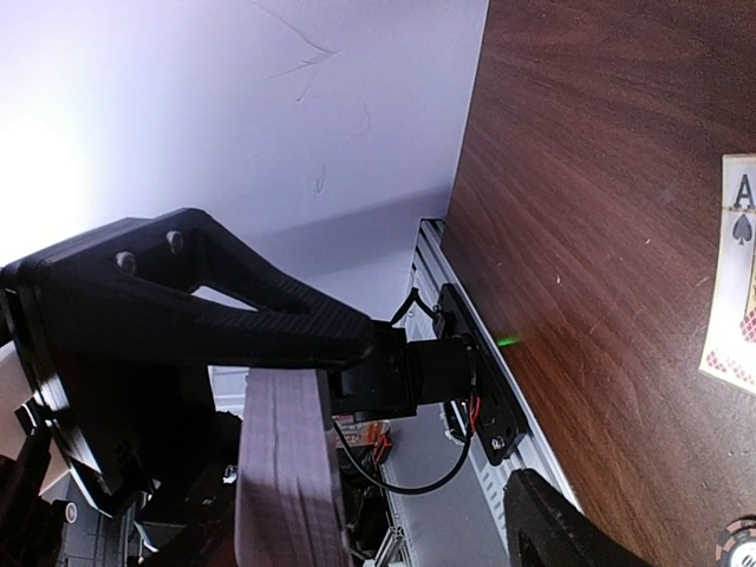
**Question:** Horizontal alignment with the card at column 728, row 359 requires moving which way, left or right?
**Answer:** Right.

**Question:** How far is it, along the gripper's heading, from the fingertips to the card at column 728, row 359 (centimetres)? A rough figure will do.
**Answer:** Roughly 3 centimetres.

